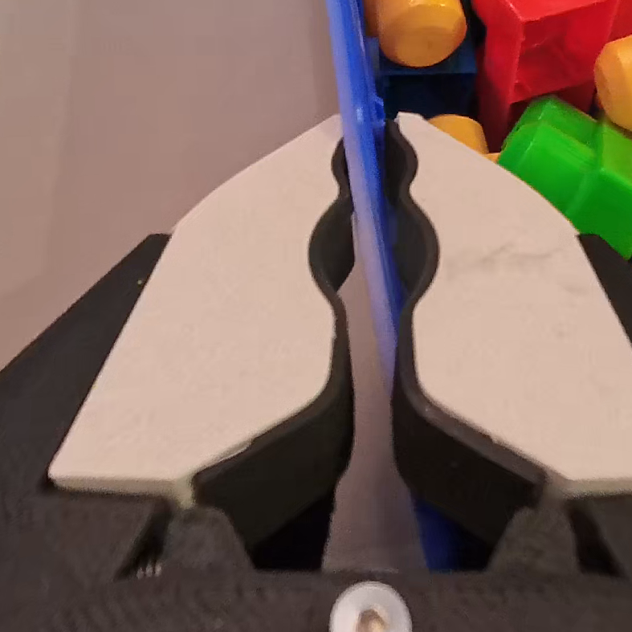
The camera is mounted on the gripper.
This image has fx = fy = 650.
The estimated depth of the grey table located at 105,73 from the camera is 246 millimeters.
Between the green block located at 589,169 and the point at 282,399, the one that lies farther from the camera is the green block located at 589,169.
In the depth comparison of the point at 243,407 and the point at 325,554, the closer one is the point at 243,407.
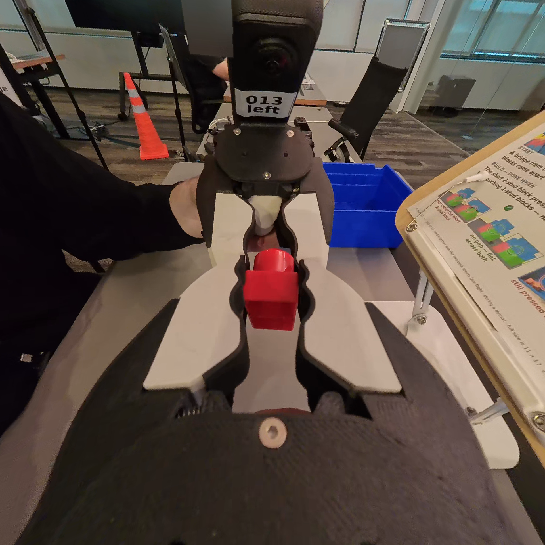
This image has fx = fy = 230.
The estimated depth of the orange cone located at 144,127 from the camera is 2345 millimeters.
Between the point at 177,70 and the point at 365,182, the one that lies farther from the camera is the point at 177,70.
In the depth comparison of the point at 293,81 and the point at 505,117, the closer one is the point at 293,81.
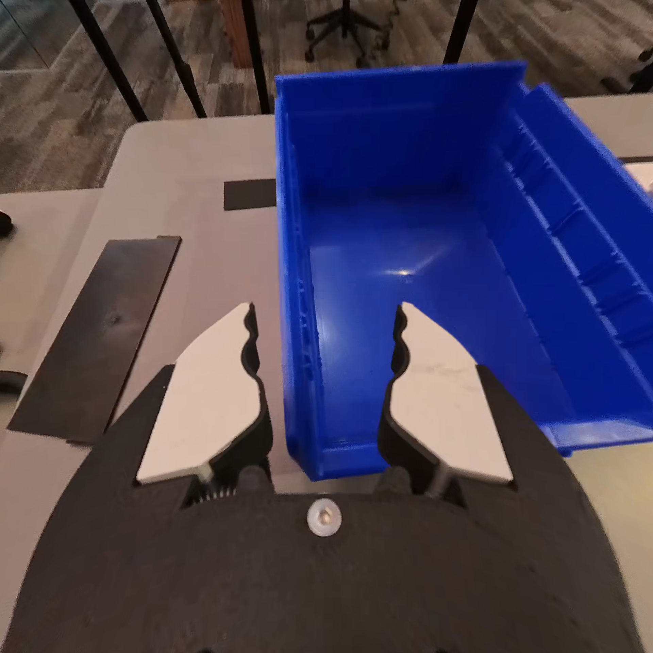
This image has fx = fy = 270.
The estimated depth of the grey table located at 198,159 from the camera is 339 millimeters.
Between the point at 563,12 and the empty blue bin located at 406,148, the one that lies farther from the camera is the point at 563,12.
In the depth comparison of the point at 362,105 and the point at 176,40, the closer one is the point at 362,105.
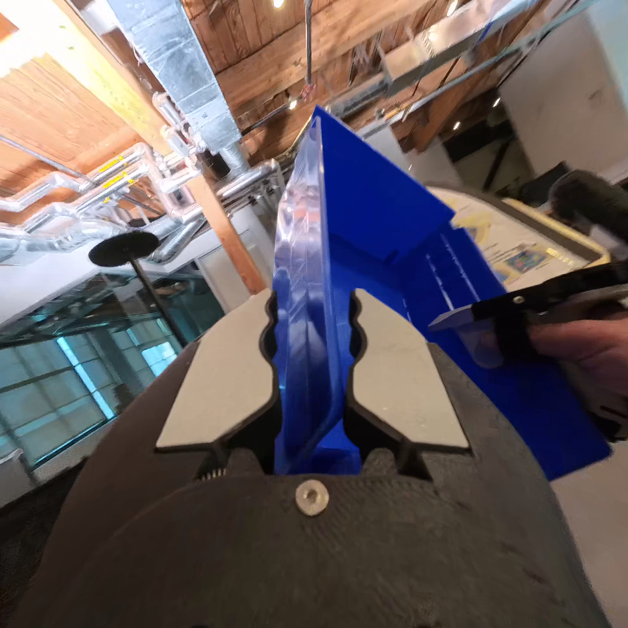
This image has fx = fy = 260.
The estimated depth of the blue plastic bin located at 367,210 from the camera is 323 millimeters.
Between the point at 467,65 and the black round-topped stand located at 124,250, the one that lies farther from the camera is the point at 467,65.
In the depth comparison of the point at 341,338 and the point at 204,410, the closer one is the point at 204,410.
